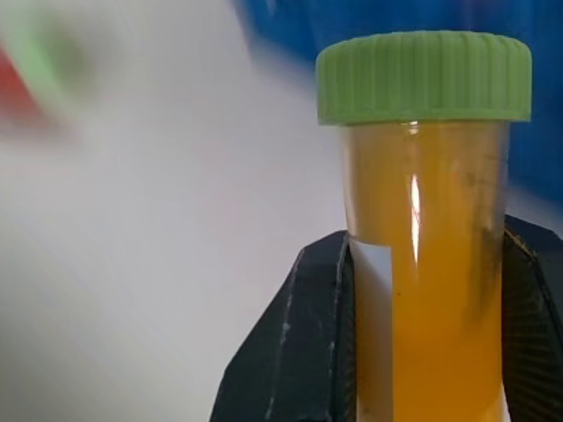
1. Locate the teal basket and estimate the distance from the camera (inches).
Not in view.
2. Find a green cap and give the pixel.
(425,77)
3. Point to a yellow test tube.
(425,279)
